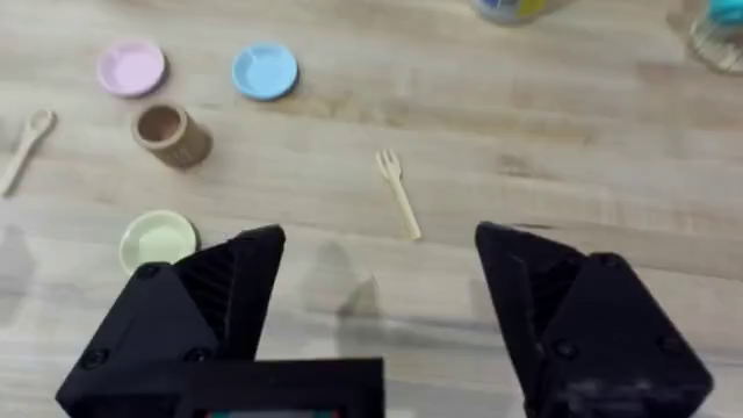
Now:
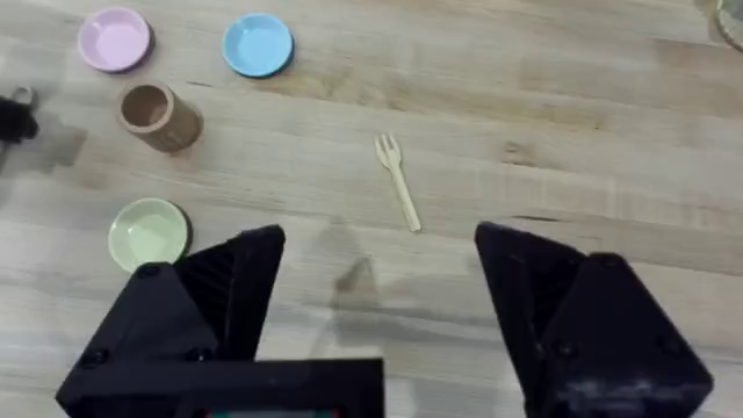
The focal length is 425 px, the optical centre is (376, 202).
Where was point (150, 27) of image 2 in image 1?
[165, 56]
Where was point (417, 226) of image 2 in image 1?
[418, 235]
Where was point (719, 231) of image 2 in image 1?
[712, 237]
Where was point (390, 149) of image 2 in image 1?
[390, 162]
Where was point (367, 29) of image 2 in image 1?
[367, 55]
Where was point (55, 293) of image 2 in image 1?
[64, 303]
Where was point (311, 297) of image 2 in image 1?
[315, 306]
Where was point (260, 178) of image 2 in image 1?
[266, 191]
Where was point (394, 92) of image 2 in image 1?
[393, 111]
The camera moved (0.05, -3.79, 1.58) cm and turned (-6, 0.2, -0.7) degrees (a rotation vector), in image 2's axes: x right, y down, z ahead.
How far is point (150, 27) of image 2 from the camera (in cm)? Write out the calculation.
In image 1: (165, 56)
Lens distortion: small
With the camera's turn undone = (165, 56) rotated by (6, -0.2, 0.7) degrees = (156, 1)
Shift in y = 1 - 27 = -26 px
Pixels from centre = 1 - 202 = -201 px
Depth = (focal length * move down - pixels from centre * move ahead) / shift = (425 * (-3.79) - (-201) * 1.58) / (-26) = (-1610.75 - (-317.58)) / (-26) = -1293.17 / (-26) = 49.7 cm
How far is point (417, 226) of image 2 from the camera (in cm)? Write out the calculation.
In image 1: (418, 235)
Lens distortion: small
With the camera's turn undone = (418, 235) rotated by (6, -0.2, 0.7) degrees = (416, 191)
Shift in y = 191 - 226 = -35 px
Pixels from centre = 191 - 202 = -11 px
Depth = (focal length * move down - pixels from centre * move ahead) / shift = (425 * (-3.79) - (-11) * 1.58) / (-35) = (-1610.75 - (-17.38)) / (-35) = -1593.37 / (-35) = 45.5 cm
